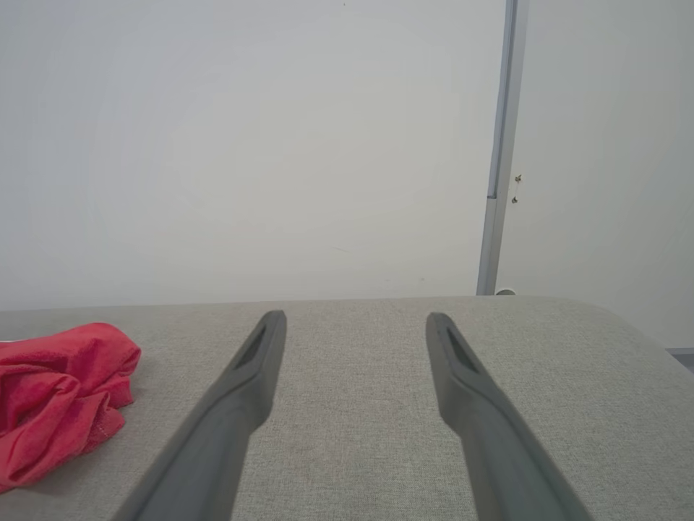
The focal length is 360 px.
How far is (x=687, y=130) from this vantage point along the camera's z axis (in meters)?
0.624

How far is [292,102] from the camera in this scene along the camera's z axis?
1.811 ft

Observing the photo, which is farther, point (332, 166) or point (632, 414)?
point (332, 166)

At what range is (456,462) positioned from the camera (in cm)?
25.2

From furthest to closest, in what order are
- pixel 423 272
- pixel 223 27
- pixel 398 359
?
pixel 423 272 → pixel 223 27 → pixel 398 359

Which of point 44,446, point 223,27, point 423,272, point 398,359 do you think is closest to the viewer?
point 44,446

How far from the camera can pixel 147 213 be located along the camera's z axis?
61.6cm

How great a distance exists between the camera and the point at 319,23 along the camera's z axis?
51.6 centimetres

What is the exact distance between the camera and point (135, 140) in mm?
570

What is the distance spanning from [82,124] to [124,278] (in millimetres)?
266

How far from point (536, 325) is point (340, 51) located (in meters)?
0.462

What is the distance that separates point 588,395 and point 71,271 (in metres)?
0.801

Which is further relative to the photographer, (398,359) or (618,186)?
(618,186)

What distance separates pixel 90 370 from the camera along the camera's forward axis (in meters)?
0.282

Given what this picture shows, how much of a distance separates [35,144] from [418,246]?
2.135 feet

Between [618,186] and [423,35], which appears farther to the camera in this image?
[618,186]

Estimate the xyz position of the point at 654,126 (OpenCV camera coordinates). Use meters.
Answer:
(0.551, -0.240, 0.621)

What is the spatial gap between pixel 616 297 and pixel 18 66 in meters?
1.142

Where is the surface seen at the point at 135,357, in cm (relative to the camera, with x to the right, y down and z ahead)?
(-18.9, 8.6, 32.3)

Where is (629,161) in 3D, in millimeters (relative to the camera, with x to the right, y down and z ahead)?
(518, -182, 643)

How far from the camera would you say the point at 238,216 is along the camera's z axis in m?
0.617

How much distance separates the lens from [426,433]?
0.274m

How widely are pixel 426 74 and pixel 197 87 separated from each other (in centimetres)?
34.6
